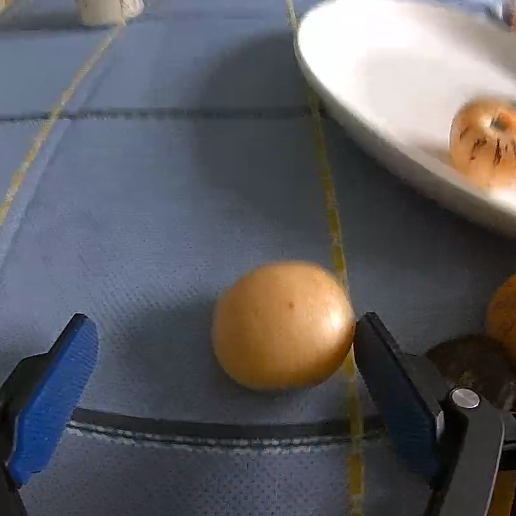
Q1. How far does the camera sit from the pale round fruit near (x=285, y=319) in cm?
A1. approx. 10.4 centimeters

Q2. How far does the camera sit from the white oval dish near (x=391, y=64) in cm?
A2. approx. 24.3 centimeters

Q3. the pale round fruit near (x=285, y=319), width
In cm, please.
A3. approx. 4.2 centimeters

